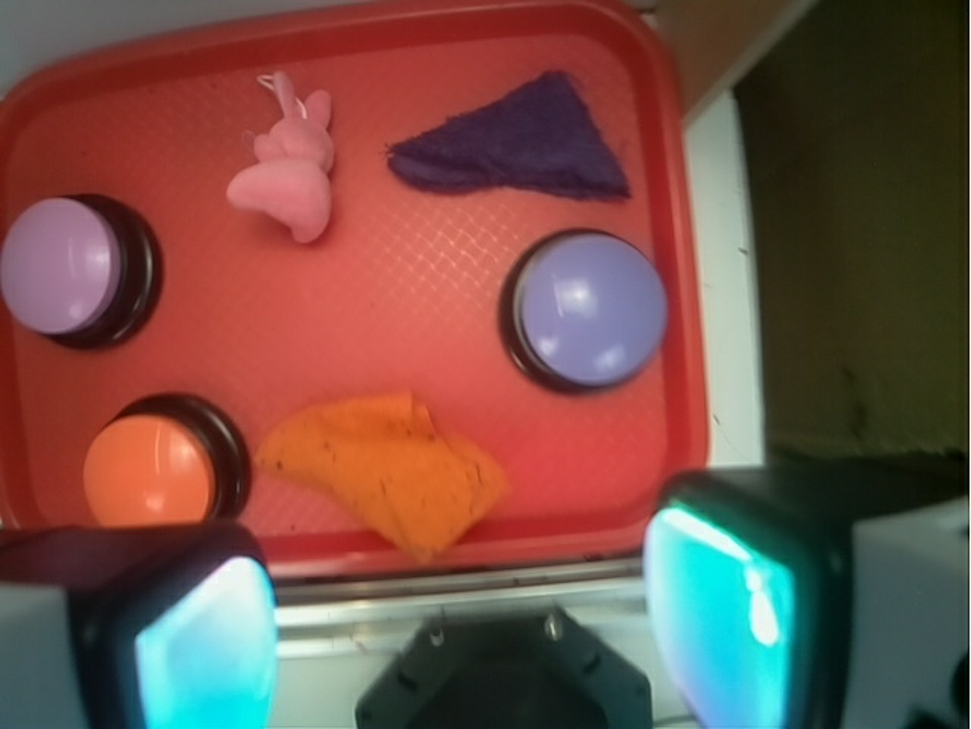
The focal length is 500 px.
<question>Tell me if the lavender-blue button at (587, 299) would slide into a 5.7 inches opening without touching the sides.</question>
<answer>Yes.</answer>
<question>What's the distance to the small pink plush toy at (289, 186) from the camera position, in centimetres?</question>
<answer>23.2</answer>
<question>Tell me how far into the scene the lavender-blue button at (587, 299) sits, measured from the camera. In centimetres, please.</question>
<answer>24.2</answer>
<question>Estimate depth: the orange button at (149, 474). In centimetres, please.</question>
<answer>24.4</answer>
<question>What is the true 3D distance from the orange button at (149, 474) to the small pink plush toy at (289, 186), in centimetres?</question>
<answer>15.8</answer>
